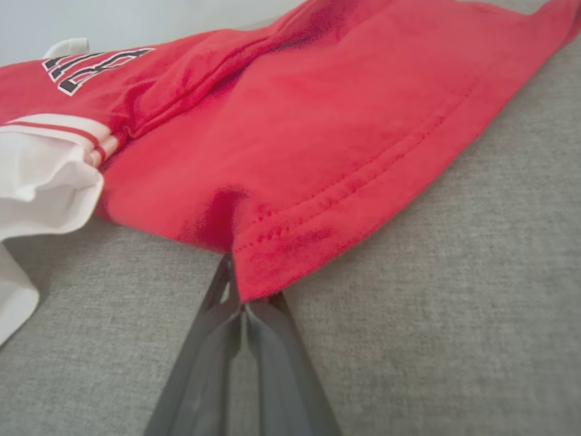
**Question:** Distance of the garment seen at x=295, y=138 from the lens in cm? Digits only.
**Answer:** 12.2

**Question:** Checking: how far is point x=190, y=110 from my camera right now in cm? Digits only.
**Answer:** 18.1

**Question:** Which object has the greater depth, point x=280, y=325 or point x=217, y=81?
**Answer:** point x=217, y=81

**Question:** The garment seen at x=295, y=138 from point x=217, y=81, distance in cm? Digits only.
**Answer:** 8.8

